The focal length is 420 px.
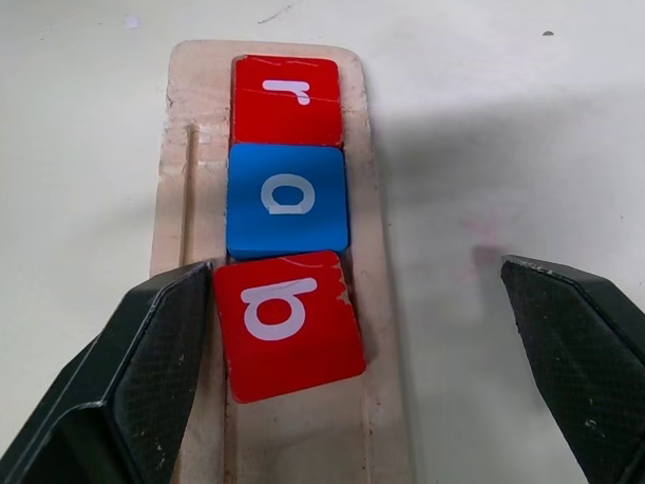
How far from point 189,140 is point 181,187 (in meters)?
0.015

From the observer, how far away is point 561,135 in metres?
0.139

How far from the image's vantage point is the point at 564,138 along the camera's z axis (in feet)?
0.456

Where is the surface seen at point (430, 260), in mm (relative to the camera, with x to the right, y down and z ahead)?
(30, 5, 118)

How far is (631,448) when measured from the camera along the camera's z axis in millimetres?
62

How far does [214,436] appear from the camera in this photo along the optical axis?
91 mm

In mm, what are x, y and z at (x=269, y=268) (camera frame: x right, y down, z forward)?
(-13, 6, 100)

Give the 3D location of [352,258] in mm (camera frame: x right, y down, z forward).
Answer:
(8, 4, 110)

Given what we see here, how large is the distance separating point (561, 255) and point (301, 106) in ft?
0.290

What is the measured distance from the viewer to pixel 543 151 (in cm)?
13.6

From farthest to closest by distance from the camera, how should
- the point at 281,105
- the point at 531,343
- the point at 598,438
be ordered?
the point at 281,105 > the point at 531,343 > the point at 598,438

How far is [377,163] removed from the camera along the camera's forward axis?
128 mm

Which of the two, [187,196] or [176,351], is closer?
[176,351]

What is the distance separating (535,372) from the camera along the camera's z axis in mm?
88

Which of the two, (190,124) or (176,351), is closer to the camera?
(176,351)

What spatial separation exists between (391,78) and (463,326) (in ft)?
0.278

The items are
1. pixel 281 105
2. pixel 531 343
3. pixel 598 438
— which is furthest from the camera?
pixel 281 105

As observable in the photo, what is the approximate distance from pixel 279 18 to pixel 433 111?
63mm

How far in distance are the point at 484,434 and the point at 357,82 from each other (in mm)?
107

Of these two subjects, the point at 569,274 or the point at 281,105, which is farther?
the point at 281,105

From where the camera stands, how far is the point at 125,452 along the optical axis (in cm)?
6.0

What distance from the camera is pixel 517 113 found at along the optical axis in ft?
0.463

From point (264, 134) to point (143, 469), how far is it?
0.277 feet
